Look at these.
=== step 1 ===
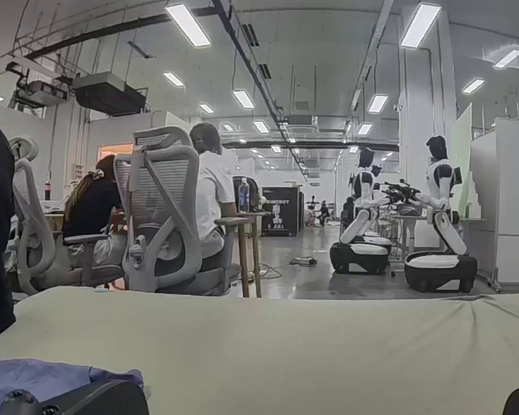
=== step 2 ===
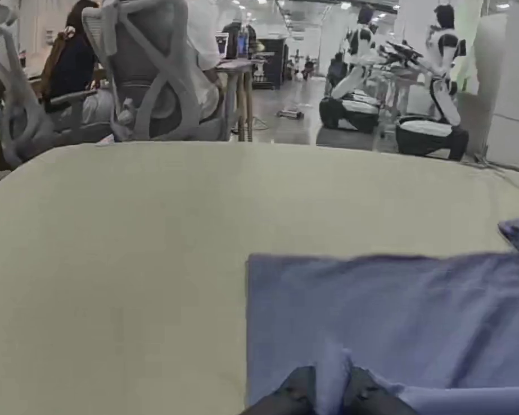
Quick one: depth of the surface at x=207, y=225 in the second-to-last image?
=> 1.42 m
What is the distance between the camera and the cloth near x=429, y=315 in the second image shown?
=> 0.31 m
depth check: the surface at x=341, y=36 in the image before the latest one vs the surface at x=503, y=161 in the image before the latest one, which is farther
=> the surface at x=341, y=36 in the image before the latest one
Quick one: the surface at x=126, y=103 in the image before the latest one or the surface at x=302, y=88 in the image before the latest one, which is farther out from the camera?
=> the surface at x=302, y=88 in the image before the latest one
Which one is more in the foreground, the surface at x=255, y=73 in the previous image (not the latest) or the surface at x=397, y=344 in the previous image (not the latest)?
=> the surface at x=397, y=344 in the previous image (not the latest)
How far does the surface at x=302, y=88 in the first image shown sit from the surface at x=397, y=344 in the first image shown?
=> 8.09 m
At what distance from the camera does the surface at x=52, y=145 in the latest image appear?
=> 1.40 m
